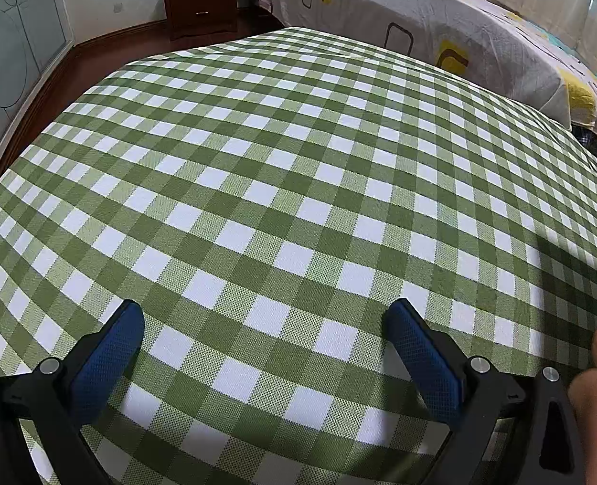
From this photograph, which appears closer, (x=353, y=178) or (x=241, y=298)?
(x=241, y=298)

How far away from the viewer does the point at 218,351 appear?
0.342 ft

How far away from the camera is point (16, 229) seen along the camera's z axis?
116 mm

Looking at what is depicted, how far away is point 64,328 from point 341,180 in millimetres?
158

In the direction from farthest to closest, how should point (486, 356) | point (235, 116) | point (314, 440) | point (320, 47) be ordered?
point (320, 47) > point (235, 116) > point (486, 356) > point (314, 440)

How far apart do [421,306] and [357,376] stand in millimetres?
43

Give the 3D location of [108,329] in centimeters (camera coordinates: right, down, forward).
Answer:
(-6.2, 3.0, 8.0)

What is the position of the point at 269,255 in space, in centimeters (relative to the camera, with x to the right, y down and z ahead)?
(-1.3, 0.6, 12.9)

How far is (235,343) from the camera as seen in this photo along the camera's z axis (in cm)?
10.7

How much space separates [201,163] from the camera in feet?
0.508

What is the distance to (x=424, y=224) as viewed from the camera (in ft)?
0.482

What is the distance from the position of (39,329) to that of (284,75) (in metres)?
0.246

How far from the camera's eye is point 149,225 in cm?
13.0

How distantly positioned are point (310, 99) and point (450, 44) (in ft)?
1.555

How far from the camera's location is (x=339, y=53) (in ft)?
1.016

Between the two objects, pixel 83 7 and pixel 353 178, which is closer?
pixel 353 178

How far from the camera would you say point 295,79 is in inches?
8.46
